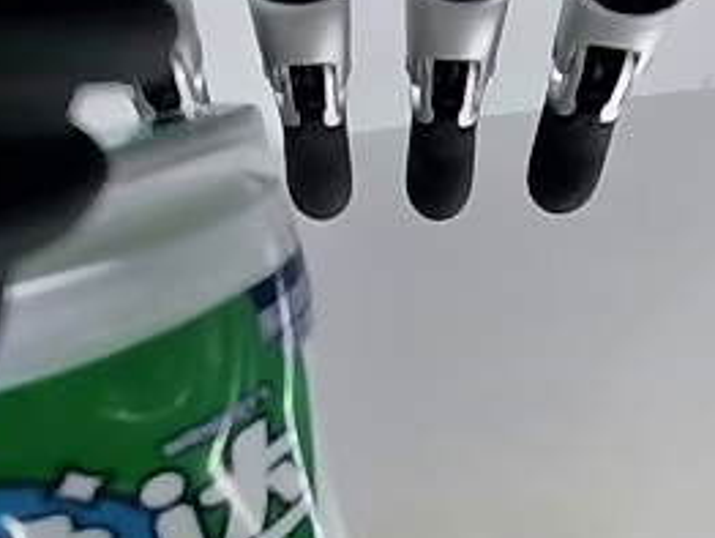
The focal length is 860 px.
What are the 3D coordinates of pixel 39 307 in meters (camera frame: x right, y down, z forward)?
(-0.024, 0.003, 0.065)

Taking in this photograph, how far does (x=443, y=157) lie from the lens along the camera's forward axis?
0.175 meters

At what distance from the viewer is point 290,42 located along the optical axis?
153 millimetres

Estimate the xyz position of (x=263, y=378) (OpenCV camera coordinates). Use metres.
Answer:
(-0.008, 0.010, 0.076)

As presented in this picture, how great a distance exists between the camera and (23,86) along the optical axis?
52 mm

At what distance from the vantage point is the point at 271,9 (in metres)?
0.147

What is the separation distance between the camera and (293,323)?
8.0cm

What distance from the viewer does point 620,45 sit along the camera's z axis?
0.462 ft

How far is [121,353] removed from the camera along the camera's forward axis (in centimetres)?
6.8

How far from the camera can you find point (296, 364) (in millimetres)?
81

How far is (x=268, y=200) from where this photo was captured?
76 millimetres
